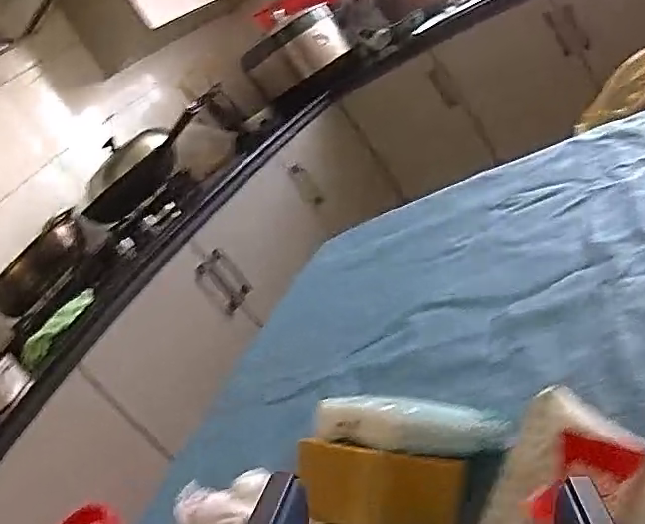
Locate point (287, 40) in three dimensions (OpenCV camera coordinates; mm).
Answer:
(-124, -678, 1784)

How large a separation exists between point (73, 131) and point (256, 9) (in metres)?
0.988

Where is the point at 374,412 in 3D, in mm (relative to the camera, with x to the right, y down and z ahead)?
(22, 65, 258)

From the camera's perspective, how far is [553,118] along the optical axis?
155.4 centimetres

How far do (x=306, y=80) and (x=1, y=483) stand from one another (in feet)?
4.627

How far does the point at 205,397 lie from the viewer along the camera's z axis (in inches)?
48.84

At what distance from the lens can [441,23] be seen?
5.254ft

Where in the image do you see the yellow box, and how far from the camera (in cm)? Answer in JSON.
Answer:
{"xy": [386, 489], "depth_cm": 23.8}

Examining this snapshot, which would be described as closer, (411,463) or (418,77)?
(411,463)

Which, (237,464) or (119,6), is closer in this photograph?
(237,464)

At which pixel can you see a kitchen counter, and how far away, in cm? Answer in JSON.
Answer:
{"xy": [202, 221], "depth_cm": 137.0}

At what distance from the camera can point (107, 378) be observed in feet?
3.599

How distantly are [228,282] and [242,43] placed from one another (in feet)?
4.660

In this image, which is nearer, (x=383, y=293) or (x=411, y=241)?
(x=383, y=293)

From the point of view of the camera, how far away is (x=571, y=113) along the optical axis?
151.9 cm

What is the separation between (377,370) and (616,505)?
253mm

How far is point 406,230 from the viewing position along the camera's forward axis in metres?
0.597

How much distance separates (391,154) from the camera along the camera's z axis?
1.871 metres

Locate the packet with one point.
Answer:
(599, 469)

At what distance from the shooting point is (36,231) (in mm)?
1616
